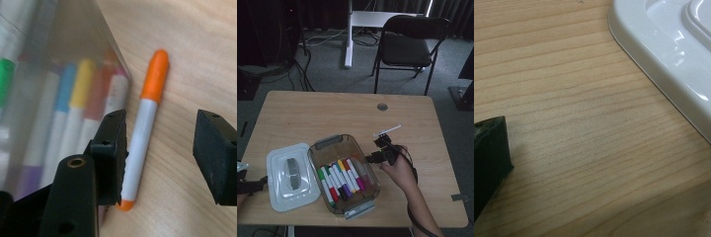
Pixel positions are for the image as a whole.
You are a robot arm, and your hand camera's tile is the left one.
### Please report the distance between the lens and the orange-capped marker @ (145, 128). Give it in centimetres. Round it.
17 centimetres

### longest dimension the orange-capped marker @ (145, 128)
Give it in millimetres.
134 millimetres

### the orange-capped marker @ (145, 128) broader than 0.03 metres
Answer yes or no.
no

